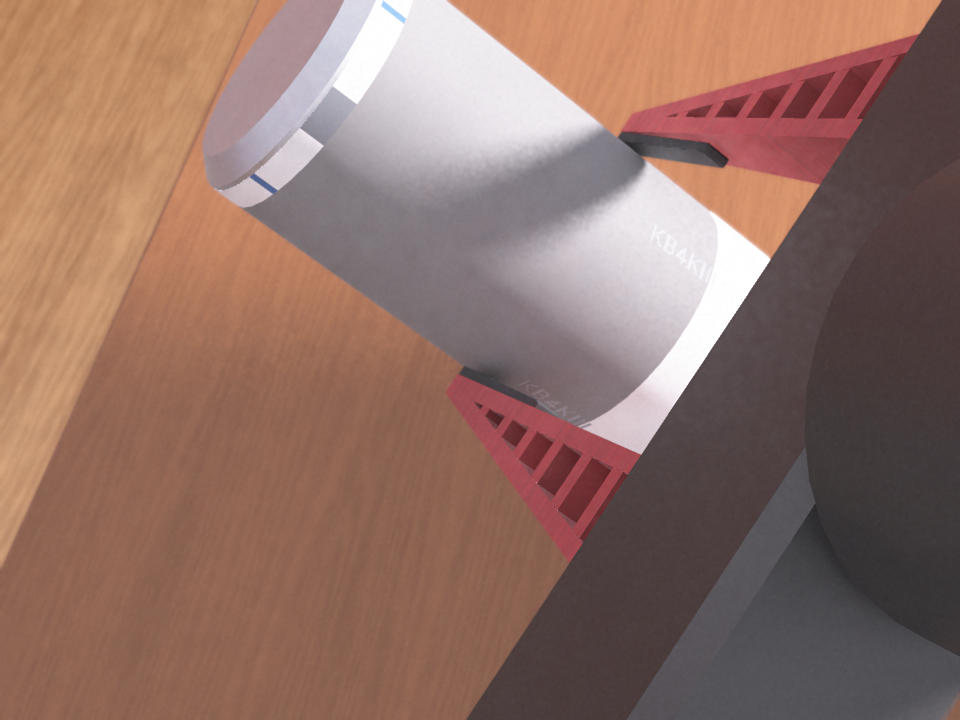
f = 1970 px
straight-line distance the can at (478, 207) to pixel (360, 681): 373mm
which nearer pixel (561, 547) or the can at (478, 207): Pixel (561, 547)
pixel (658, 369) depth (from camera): 368mm
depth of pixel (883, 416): 215mm
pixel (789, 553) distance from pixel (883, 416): 28mm
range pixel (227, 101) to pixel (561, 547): 121mm
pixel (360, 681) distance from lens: 692mm
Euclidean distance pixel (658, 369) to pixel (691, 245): 24mm
